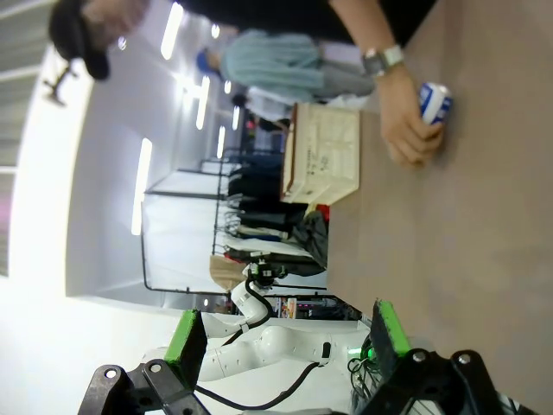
[request] Can you tell me whether the spot at pixel <184, 191> or the spot at pixel <442, 236> is closer to the camera?
[reply] The spot at pixel <442, 236>.
[request] How far from the spot at pixel <176, 188> is the spot at pixel <481, 273>? Roughly is fine.
[reply] 7 ft.
[request] Find the distance between the spot at pixel <184, 191> and the spot at pixel <442, 236>. Roughly is fine.
[reply] 7 ft.
[request] I need the depth offset of the spot at pixel <115, 120> relative to the spot at pixel <481, 273>, please. Roughly is fine.
[reply] 7 ft.
[request] Estimate the camera's range to the spot at pixel <184, 190>. Roughly is fine.
[reply] 8 ft.
